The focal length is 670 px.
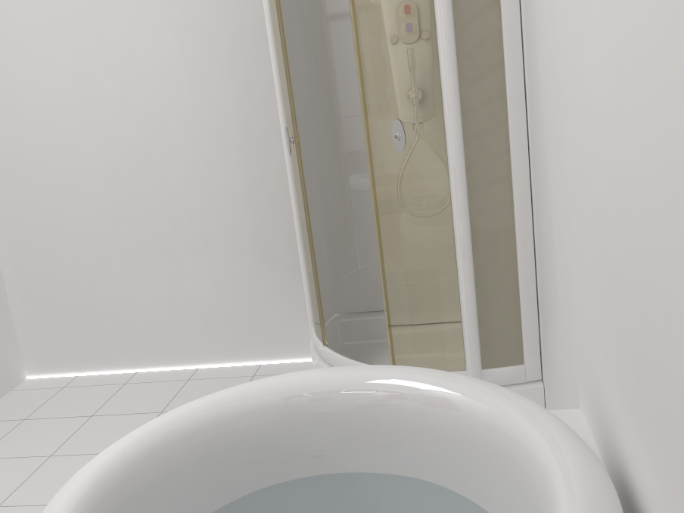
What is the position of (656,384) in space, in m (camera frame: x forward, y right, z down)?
(0.93, 0.44, 0.18)

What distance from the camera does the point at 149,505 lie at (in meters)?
1.34

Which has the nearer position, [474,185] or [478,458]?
[478,458]

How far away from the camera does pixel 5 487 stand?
8.32 ft

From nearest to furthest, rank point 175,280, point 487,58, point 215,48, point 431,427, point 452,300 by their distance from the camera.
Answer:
point 431,427, point 487,58, point 452,300, point 215,48, point 175,280

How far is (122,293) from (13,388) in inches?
30.2

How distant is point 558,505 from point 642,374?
0.24m

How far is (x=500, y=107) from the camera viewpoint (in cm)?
207

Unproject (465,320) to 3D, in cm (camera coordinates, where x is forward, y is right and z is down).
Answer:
(222, 41, 21)

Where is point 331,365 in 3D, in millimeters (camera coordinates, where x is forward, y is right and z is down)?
(2656, -40, 432)

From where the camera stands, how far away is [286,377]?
5.12 ft

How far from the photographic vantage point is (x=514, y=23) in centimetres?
201

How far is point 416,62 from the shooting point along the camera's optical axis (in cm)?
206

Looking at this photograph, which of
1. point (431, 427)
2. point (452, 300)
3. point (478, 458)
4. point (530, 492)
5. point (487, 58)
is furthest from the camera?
point (452, 300)

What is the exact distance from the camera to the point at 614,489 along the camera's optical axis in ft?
3.51

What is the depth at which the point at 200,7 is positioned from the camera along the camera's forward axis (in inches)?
118

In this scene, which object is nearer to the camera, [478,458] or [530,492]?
[530,492]

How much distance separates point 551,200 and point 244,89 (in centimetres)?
175

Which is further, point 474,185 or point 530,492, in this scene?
point 474,185

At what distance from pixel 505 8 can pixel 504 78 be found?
0.66 feet

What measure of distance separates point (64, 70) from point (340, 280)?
5.32 feet

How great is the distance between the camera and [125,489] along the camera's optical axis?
1287 millimetres

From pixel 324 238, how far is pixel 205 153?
2.27 ft
